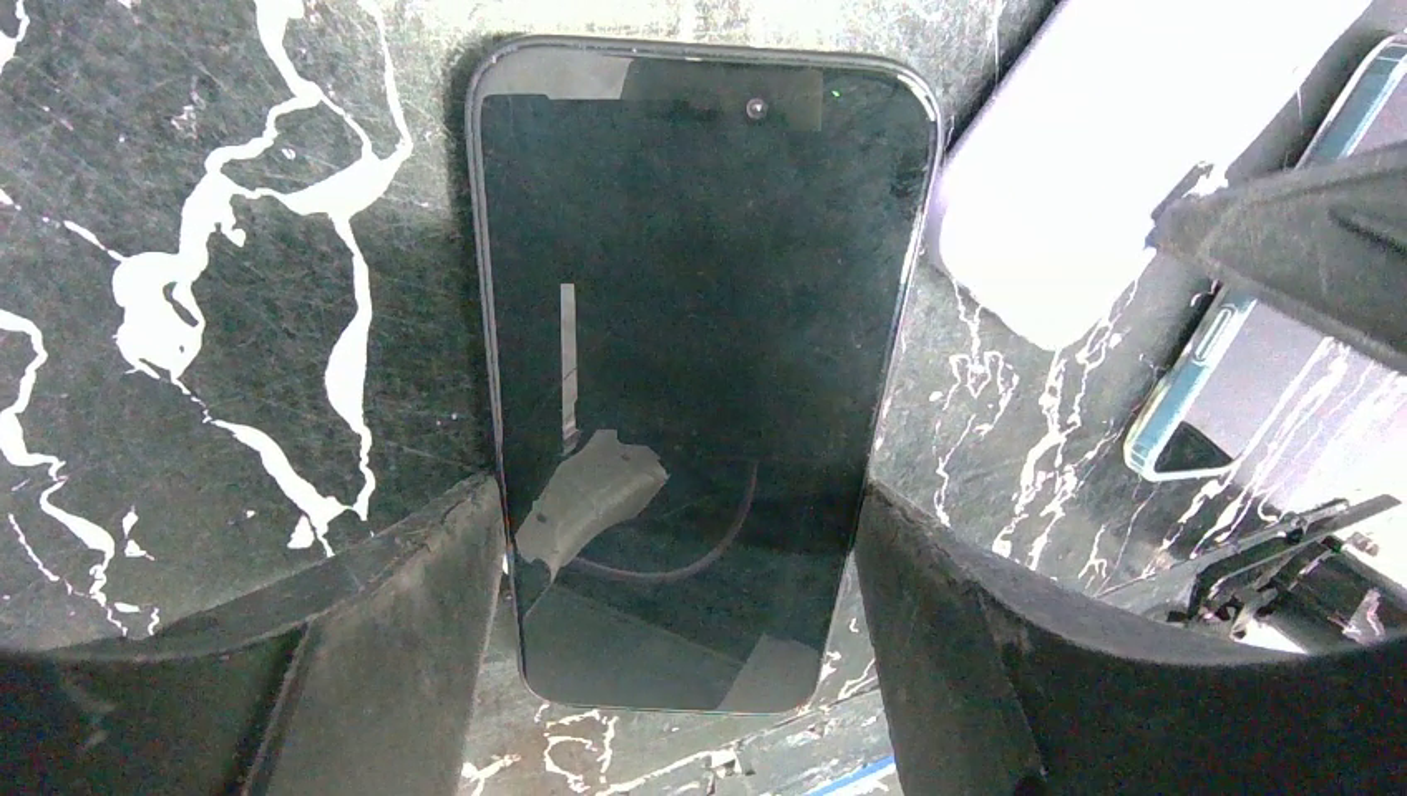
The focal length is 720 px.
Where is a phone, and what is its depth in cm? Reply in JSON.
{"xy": [701, 178], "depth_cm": 10.8}
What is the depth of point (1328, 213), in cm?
16.2
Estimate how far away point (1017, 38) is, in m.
0.149
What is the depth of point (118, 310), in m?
0.106
